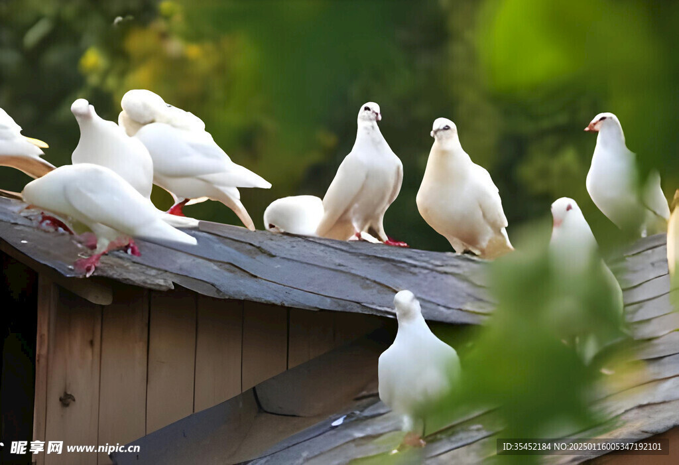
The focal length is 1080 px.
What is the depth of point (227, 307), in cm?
212.0
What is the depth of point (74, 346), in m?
2.07
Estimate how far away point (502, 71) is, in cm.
92.0
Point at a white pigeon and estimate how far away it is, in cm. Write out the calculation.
Pixel: (102, 207)
Opposite edges: (32, 180), (194, 244)
Size in pixels = √((194 − 32)² + (244 − 180)²) = 174 px
Actual size ≈ 31.0 cm
Distance from the camera = focal length × actual size ÷ size in pixels = 1080 × 31.0 ÷ 174 = 192.4 cm
